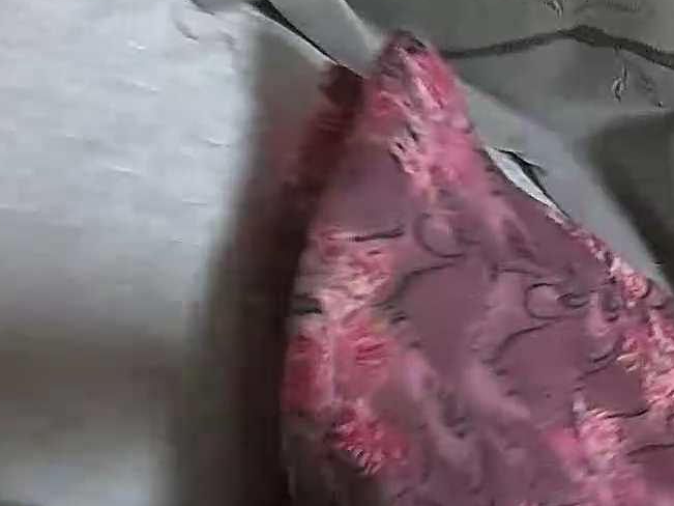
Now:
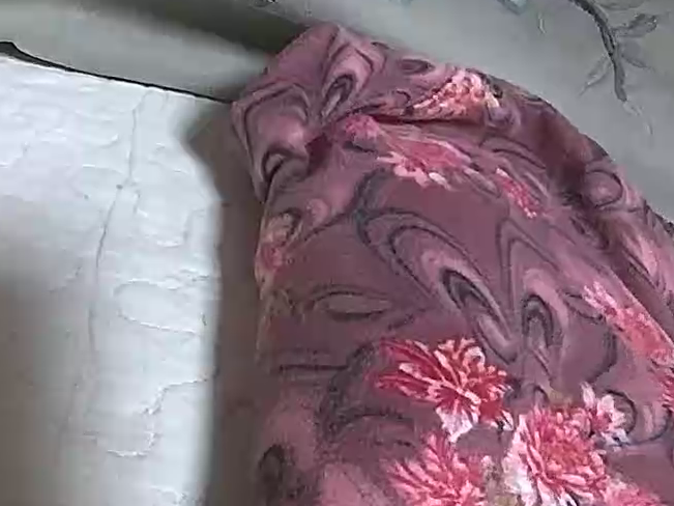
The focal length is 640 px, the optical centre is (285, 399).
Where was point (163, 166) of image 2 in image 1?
hidden
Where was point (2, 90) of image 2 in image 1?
hidden
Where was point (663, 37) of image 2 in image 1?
out of view
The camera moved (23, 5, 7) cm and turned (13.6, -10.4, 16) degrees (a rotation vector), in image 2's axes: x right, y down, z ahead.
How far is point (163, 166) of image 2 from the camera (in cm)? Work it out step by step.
Match in image 1: hidden, so can't triangulate
Depth ≈ 19.1 cm
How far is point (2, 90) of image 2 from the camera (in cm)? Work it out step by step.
Match in image 1: hidden, so can't triangulate
Depth ≈ 18.4 cm
